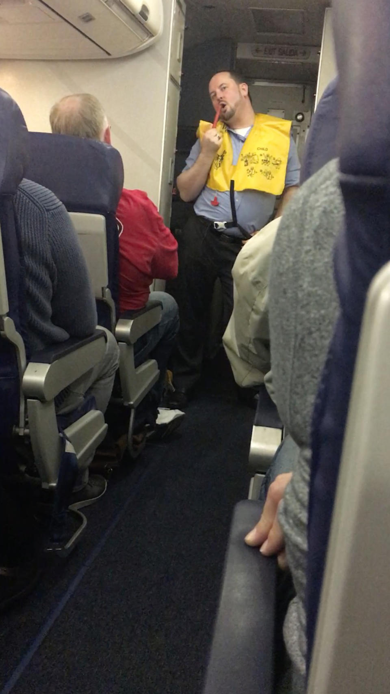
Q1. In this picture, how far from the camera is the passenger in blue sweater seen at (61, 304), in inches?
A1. Roughly 86.6 in

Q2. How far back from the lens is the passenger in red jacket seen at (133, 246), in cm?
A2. Roughly 280.9 cm

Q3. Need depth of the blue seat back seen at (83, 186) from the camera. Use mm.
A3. Roughly 2482 mm

